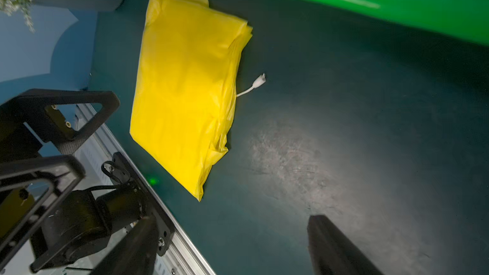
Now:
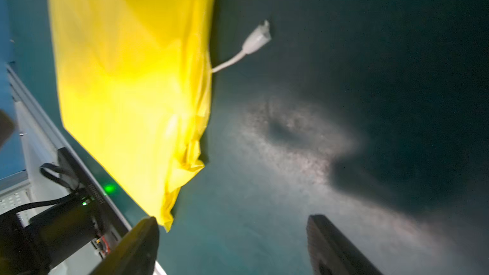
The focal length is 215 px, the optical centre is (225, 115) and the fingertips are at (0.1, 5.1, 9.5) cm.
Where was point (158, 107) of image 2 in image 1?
[204, 116]
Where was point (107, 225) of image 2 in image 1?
[149, 208]
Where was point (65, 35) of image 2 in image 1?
[147, 74]
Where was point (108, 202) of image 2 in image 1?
[150, 192]
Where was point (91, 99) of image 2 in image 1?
[158, 111]
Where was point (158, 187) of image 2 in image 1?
[198, 167]
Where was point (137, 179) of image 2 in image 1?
[183, 164]
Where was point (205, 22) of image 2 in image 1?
[234, 73]
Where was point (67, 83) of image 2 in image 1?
[141, 102]
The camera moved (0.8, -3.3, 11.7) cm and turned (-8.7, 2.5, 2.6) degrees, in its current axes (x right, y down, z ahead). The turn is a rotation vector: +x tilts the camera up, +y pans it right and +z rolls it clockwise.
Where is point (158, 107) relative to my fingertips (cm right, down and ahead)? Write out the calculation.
In image 1: (204, 116)
Lens distortion: small
With the camera's turn undone = (204, 116) rotated by (8.7, -2.5, -2.6) degrees = (194, 84)
Disparity in x = 194 - 158 = 36 px
Pixels from centre = 194 - 225 = -31 px
Depth = (focal length * move right - pixels from centre * move ahead) / disparity = (215 * 0.8 - (-31) * 11.7) / 36 = (172 - (-362.7)) / 36 = 534.7 / 36 = 14.9 cm
Right of the camera = (x - centre x) * depth / focal length = (158 - 225) * 14.9 / 215 = -4.6 cm
Down from the camera = (y - centre y) * depth / focal length = (107 - 115) * 14.9 / 215 = -0.6 cm
From the fingertips = (right, down, depth) - fingertips = (-4.6, -0.6, 14.9) - (0.1, 5.1, 9.5) = (-4.7, -5.7, 5.4) cm
Between the fingers? no
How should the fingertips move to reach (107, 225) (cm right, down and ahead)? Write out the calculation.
In image 1: (149, 208)
Lens distortion: small
With the camera's turn undone = (149, 208) rotated by (8.7, -2.5, -2.6) degrees = (146, 176)
Disparity in y = 176 - 225 = -49 px
Pixels from centre = 176 - 115 = 61 px
Depth = (focal length * move down - pixels from centre * move ahead) / disparity = (215 * (-3.3) - 61 * 11.7) / (-49) = (-709.5 - 713.7) / (-49) = -1423.2 / (-49) = 29.0 cm
Right of the camera ~ -16.0 cm
Down from the camera ~ 14.0 cm
From the fingertips = (right, down, depth) - fingertips = (-16.0, 14.0, 29.0) - (0.1, 5.1, 9.5) = (-16.1, 8.9, 19.5) cm
Between the fingers? no
